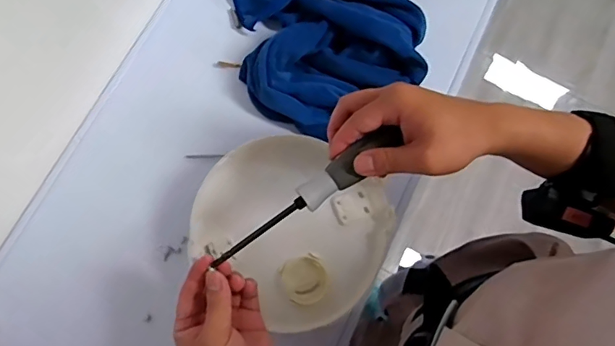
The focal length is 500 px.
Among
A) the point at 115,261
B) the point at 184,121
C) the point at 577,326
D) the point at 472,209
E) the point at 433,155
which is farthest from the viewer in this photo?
the point at 472,209

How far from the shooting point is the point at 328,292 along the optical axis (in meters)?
0.545

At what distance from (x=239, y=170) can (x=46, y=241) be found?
22.7 centimetres

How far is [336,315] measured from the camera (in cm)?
54.0

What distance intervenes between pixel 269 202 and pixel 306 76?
0.171 m

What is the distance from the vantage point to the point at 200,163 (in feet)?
1.958

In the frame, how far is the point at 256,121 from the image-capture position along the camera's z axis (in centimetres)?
61.7

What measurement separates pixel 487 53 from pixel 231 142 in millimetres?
1442

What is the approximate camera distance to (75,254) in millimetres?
541

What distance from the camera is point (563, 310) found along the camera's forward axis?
1.099ft

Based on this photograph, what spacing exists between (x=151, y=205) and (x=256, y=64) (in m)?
0.210

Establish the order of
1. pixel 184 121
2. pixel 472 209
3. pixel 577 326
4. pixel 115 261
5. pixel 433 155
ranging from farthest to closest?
pixel 472 209 > pixel 184 121 > pixel 115 261 > pixel 433 155 > pixel 577 326

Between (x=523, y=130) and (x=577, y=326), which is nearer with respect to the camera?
(x=577, y=326)

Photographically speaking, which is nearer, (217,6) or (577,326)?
(577,326)

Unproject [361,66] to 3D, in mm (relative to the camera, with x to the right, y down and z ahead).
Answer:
(65, -130, 607)

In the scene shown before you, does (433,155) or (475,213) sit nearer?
(433,155)

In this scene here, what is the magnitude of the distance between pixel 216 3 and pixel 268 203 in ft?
0.960

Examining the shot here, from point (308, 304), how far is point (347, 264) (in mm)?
63

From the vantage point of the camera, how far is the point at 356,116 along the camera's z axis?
1.405ft

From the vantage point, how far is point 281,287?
0.538 metres

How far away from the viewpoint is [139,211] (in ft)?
1.880

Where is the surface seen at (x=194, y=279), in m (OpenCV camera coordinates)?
(-0.100, 0.094, 0.437)

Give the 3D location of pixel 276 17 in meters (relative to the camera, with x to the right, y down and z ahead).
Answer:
(-0.041, -0.208, 0.652)
